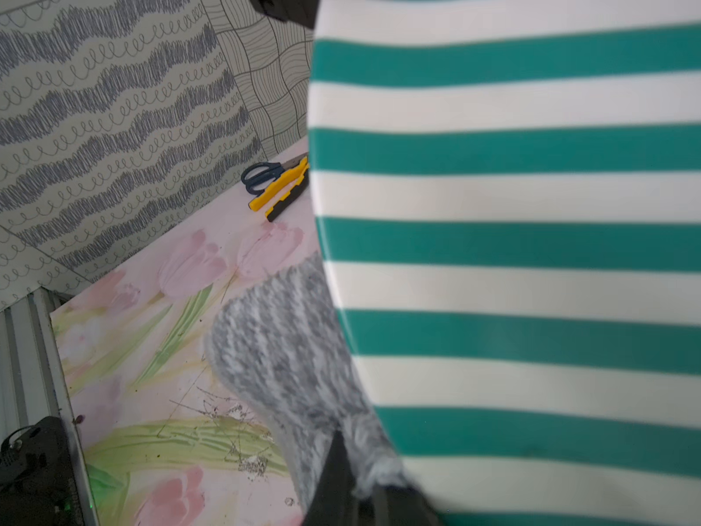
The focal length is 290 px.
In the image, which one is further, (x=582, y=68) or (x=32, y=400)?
(x=32, y=400)

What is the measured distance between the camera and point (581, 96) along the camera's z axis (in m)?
0.060

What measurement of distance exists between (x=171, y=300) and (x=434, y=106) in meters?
0.430

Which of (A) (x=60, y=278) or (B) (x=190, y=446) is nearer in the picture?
(B) (x=190, y=446)

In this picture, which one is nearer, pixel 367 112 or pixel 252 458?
pixel 367 112

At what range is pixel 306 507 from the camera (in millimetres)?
82

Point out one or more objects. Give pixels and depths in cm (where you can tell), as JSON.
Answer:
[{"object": "grey mottled cloth", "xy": [282, 346]}, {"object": "plate", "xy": [536, 228], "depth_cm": 6.3}]

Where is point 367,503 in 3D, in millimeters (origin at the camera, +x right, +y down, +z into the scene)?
(4, 48, 64)

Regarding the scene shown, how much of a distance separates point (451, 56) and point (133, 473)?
1.317ft

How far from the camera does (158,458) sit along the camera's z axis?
0.299 metres

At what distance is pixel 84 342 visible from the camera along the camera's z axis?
0.387 metres

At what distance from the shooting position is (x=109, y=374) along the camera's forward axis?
0.358 meters

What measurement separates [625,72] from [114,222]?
588 mm

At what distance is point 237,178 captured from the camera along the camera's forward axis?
57.0 cm

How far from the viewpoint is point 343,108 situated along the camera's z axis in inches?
2.61

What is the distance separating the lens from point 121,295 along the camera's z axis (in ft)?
1.378

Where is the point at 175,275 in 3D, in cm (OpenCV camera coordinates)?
(-24.5, 1.5, 42.4)
